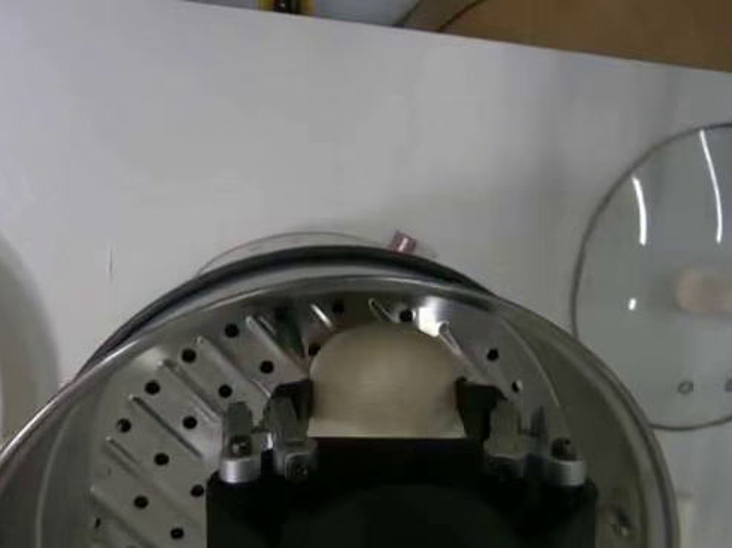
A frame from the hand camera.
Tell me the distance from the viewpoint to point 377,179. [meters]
Roughly 0.380 m.
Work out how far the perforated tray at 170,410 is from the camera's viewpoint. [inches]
9.1 in.
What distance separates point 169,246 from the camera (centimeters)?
Its depth is about 35.7 cm.
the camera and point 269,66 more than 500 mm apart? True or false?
false
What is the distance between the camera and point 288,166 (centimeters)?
Depth: 36.5 cm.
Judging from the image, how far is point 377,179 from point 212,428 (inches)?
That's roughly 8.7 in.
